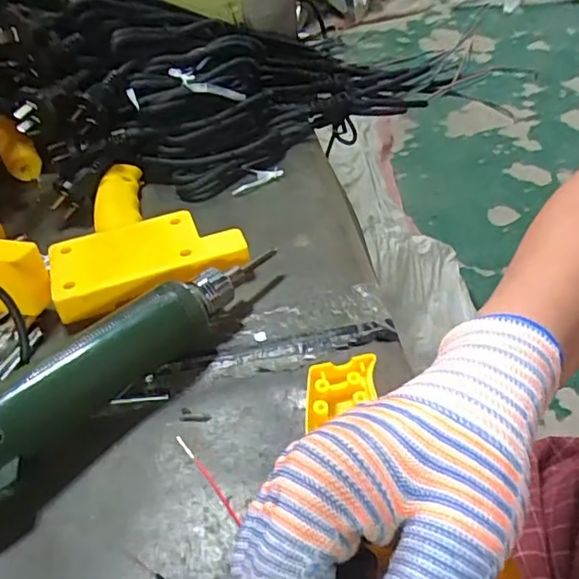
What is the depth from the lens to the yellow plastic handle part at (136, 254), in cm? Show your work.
Edge pixels: (53, 303), (243, 233)
Actual size across the line of sight ~ 14.7 cm
Size in the image = sqrt((243 - 53)**2 + (303 - 233)**2) = 202 px
Focal length ~ 580 px
Distance = focal length * actual size / size in the image = 580 * 14.7 / 202 = 42.2 cm
